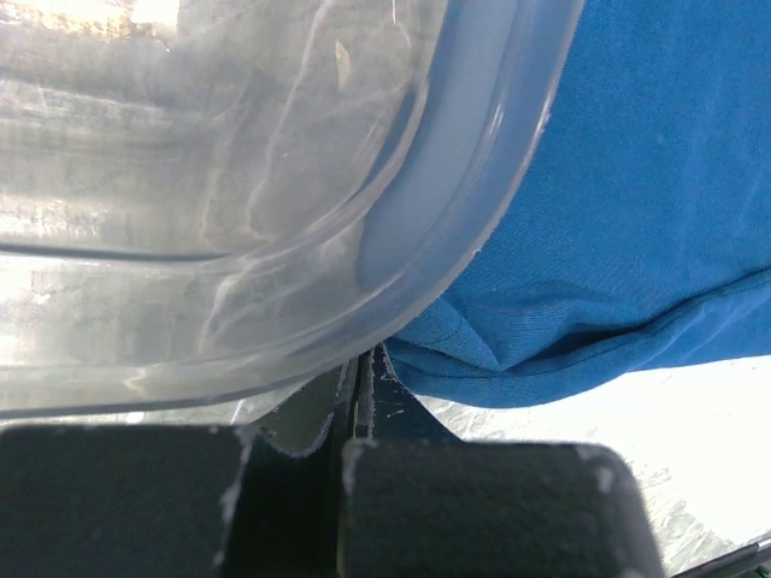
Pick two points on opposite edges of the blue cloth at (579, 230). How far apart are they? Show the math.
Actual span ≈ 15.4 cm
Edges: (579, 27), (579, 391)
Apparent span = 391 - 27 = 364 px
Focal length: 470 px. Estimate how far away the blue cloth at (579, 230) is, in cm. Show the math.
Depth = focal length * actual span / apparent span = 470 * 15.4 / 364 = 19.9 cm
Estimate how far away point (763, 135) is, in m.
0.218
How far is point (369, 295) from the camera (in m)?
0.166
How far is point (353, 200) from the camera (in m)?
0.151
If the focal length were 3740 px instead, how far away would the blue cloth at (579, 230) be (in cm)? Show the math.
Depth = focal length * actual span / apparent span = 3740 * 15.4 / 364 = 158.2 cm
